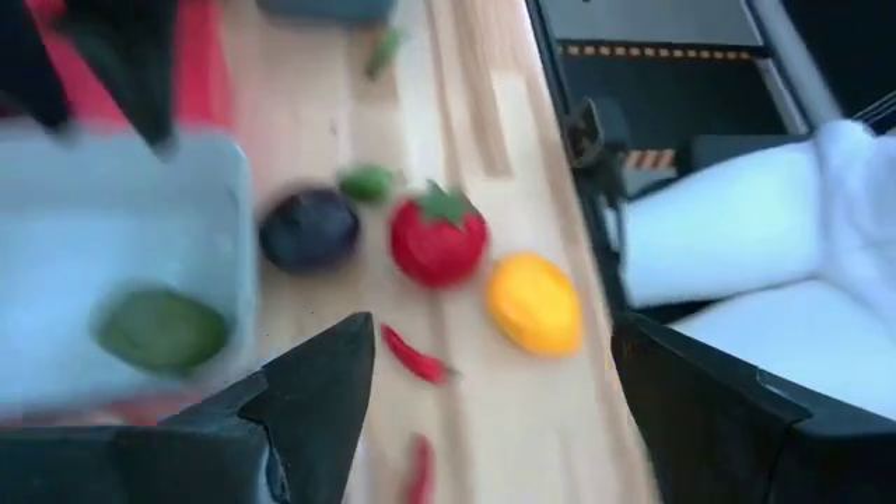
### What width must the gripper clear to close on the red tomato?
6.3 centimetres

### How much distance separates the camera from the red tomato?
28.2 centimetres

